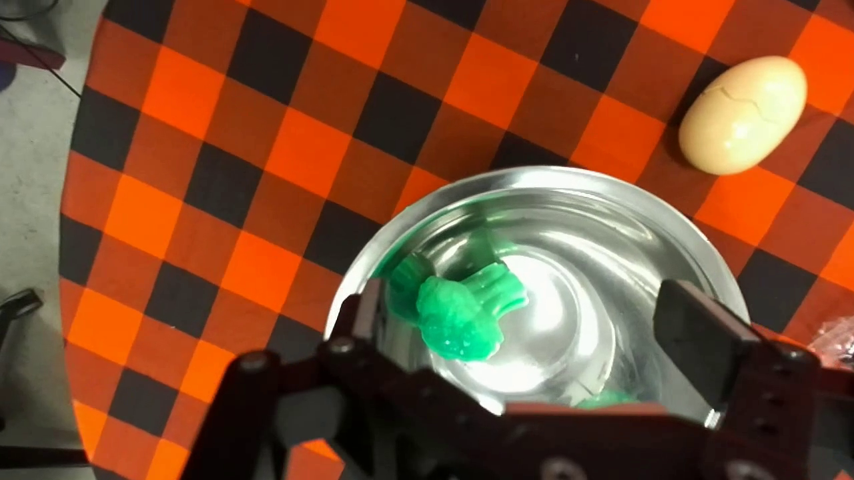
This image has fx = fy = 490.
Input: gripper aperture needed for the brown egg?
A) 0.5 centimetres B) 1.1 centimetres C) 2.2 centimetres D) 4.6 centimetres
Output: D) 4.6 centimetres
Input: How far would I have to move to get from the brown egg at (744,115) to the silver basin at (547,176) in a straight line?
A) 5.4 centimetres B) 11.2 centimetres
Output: B) 11.2 centimetres
